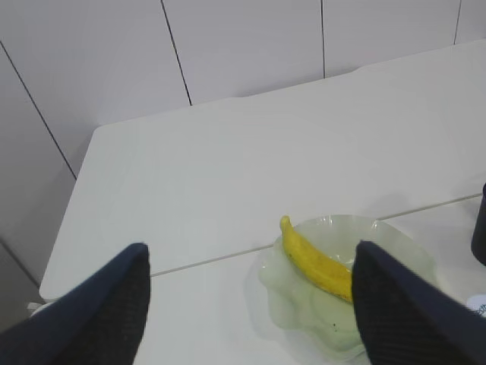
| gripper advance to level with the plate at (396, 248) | 13.4in |
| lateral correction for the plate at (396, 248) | right |
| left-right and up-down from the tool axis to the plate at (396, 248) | right 8.0in, down 8.3in |
